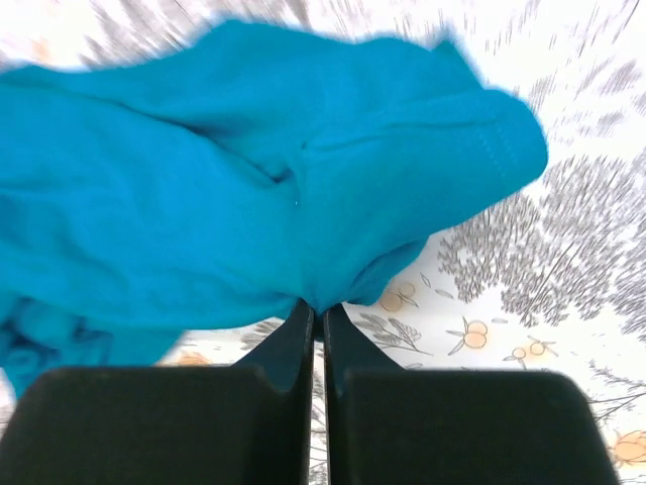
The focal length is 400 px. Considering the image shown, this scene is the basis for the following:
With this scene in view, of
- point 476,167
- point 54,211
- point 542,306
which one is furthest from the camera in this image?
point 54,211

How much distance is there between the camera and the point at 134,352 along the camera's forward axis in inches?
9.92

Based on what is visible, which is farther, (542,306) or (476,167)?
(542,306)

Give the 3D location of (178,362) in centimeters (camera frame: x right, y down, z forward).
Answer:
(-9.6, 7.6, 26.1)

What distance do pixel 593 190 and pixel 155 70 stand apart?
237 mm

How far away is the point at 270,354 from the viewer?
0.09 meters

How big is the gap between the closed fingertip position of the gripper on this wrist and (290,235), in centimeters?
4.7

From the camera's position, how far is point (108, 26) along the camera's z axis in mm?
237

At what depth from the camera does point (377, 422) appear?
0.03m

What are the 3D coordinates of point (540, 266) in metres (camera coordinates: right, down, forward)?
(0.107, 0.010, 0.195)

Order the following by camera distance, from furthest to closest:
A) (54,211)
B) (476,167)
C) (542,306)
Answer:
1. (54,211)
2. (542,306)
3. (476,167)

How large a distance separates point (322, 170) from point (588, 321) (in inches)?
5.90

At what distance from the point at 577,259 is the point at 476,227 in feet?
0.16

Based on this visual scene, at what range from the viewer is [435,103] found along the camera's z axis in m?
0.17

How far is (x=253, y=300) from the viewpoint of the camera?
20.9 cm

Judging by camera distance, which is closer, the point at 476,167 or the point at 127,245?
the point at 476,167

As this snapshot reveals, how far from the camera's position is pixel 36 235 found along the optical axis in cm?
21.9

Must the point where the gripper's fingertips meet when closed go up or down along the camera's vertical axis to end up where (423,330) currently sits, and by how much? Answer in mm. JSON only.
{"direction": "down", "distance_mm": 26}

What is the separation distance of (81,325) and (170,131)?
134mm

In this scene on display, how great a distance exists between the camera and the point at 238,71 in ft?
0.69

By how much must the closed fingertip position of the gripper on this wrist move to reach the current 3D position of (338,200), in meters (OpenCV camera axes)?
(0.008, -0.039, 0.019)

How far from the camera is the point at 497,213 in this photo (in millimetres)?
197

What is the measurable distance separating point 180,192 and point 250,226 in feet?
0.15

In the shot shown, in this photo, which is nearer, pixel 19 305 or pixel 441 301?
pixel 441 301

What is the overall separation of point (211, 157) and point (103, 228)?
0.240ft

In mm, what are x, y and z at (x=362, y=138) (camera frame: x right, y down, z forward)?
(17, -47, 172)

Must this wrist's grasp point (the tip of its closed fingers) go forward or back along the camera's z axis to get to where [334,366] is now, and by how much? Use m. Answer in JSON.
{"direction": "back", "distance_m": 0.071}
